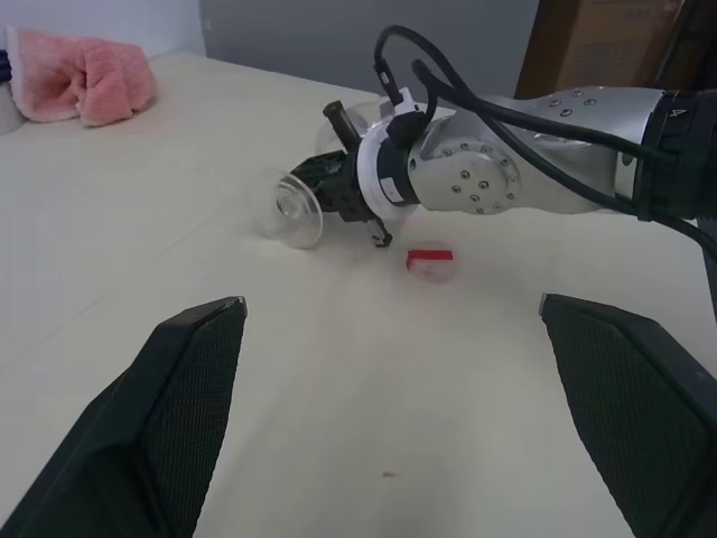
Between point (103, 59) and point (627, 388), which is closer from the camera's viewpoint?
point (627, 388)

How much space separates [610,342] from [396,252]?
0.923 feet

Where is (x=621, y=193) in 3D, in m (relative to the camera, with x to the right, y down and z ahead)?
(0.120, -0.035, 0.201)

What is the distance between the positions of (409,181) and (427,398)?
129 millimetres

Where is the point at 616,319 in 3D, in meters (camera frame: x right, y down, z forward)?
(0.046, 0.009, 0.078)

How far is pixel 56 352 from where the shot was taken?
27.3cm

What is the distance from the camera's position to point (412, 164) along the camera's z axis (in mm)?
255

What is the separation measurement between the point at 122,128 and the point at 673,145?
55.6 centimetres

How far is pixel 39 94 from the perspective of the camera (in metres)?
0.510

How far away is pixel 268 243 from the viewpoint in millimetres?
362

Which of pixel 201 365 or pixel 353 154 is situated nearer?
pixel 201 365

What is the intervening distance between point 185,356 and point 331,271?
27.0 centimetres

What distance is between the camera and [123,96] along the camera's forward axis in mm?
524

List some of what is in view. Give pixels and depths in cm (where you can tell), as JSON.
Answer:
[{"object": "small red cap", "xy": [429, 259], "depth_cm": 32.5}, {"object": "wine glass", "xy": [300, 207]}]

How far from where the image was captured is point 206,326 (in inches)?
3.17

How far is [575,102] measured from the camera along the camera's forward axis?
20.6 cm

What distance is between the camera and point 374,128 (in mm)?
279

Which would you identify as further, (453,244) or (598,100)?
(453,244)
